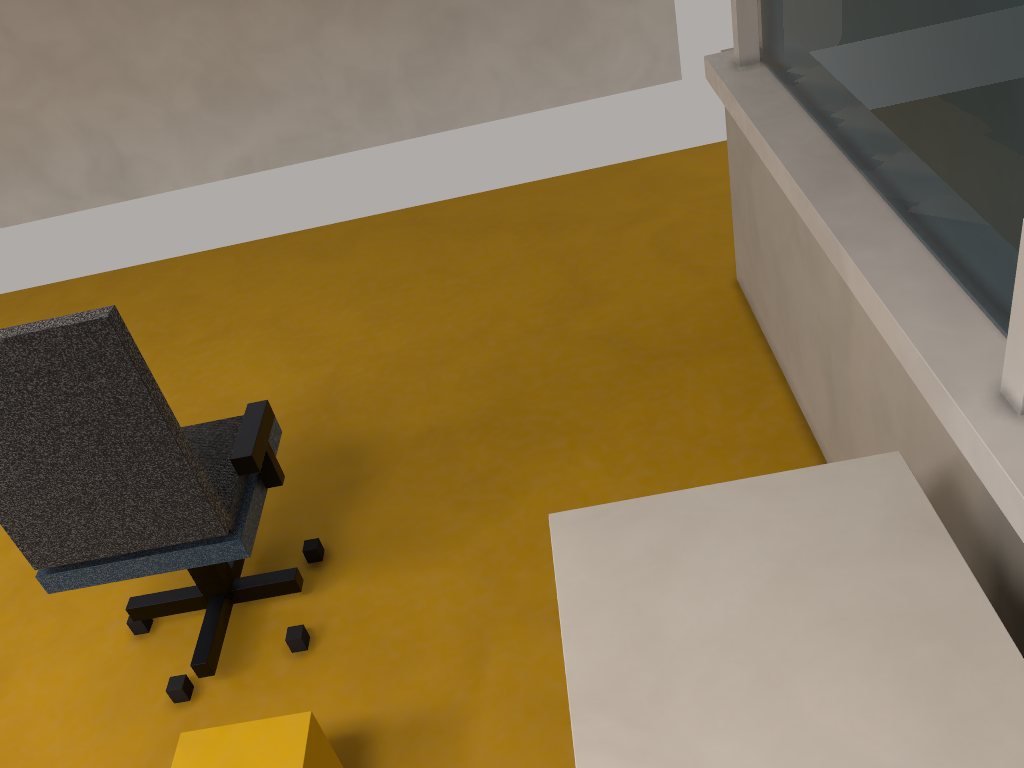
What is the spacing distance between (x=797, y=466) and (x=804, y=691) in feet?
5.363

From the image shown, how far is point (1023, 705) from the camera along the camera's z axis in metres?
1.244

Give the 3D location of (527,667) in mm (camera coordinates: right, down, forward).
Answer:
(42, 767, 2485)

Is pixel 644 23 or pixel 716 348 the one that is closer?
pixel 716 348

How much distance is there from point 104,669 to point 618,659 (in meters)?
2.004

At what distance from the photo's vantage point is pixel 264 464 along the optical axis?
250.5 centimetres

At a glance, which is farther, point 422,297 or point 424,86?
point 424,86

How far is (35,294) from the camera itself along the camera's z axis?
5.163 meters

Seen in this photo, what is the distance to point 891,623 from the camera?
1.386 metres

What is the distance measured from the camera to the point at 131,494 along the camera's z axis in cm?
221.7

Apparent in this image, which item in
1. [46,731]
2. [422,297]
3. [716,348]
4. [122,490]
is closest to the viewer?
[122,490]

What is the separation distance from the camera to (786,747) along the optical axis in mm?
1265

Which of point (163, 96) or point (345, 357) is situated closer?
point (345, 357)

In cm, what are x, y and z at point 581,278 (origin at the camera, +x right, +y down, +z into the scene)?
(30.8, -46.8, 407.4)

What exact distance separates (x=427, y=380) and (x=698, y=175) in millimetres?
1917

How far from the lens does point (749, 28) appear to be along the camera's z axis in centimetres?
299.2

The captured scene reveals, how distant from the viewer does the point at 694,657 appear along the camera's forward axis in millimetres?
1409

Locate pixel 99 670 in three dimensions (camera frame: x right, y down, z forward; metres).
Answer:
(-1.255, 0.872, 2.795)

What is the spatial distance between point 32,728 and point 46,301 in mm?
3031

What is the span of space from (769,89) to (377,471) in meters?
1.826

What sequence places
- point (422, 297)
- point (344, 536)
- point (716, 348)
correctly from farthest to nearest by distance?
point (422, 297) > point (716, 348) > point (344, 536)

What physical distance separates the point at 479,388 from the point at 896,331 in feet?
6.479

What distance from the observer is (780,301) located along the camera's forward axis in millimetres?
3082
